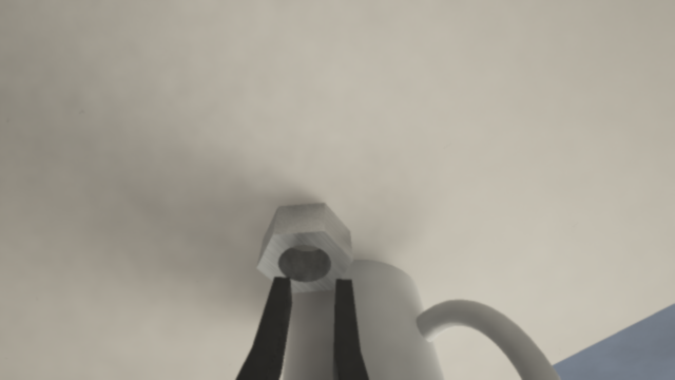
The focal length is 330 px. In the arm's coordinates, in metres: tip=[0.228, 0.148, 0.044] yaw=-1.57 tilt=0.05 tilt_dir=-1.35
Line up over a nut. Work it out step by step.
Nut: at (311, 231)
Going straight down, the gripper lands at: (315, 238)
Error right in the image ≈ 0.000 m
Error up in the image ≈ 0.019 m
Image right, in the arm's axes = (cos(yaw), sin(yaw)) = (cos(-1.57), sin(-1.57)) = (0.001, -1.000)
Image up, in the arm's axes = (-sin(yaw), cos(yaw)) = (1.000, 0.001)
Move = error right × image right + error up × image up = 0.000 × (0.001, -1.000) + 0.019 × (1.000, 0.001) = (0.019, 0.000) m
Target = tip + move = (0.228, 0.148) + (0.019, 0.000) = (0.247, 0.148) m
Length of the move = √(0.019² + 0.000²) = 0.019 m
Already lined up (within 0.02 m)? 0.019 < 0.02, so yes
